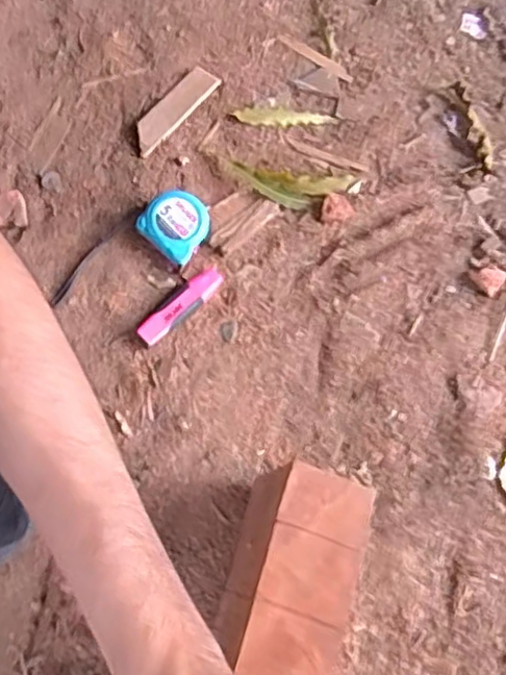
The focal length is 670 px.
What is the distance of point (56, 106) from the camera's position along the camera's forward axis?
728 mm

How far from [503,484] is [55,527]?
0.45 metres

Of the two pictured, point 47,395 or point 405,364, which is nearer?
point 47,395

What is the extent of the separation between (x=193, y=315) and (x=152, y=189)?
15.1 cm

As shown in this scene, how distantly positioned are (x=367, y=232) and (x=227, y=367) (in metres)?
0.21

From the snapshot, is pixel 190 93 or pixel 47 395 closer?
pixel 47 395

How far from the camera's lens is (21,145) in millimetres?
713

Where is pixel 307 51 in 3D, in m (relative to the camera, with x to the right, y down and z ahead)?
(0.067, -0.350, 0.796)

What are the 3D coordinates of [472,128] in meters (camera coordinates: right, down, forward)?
(0.246, -0.242, 0.782)

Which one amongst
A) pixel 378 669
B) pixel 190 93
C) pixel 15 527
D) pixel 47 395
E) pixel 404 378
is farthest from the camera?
pixel 190 93

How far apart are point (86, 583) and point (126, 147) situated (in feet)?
1.71

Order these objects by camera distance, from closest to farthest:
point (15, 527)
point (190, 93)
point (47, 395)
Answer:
point (47, 395) < point (15, 527) < point (190, 93)

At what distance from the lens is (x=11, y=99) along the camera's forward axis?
2.402 ft

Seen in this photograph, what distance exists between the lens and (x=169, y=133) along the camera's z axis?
71.7 cm

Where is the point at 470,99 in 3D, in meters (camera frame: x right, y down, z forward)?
(0.255, -0.287, 0.811)

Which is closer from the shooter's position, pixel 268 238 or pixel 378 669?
pixel 378 669

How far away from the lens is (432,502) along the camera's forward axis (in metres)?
0.63

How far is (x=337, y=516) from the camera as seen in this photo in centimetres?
49.3

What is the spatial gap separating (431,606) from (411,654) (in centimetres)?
3.9

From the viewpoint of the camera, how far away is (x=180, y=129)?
2.372 feet

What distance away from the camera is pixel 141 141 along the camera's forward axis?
0.71 metres

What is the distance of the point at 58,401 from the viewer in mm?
327

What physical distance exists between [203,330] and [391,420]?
0.616 feet
